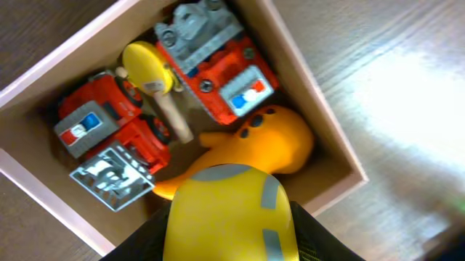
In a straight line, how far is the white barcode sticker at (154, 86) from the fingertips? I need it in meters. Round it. 0.15
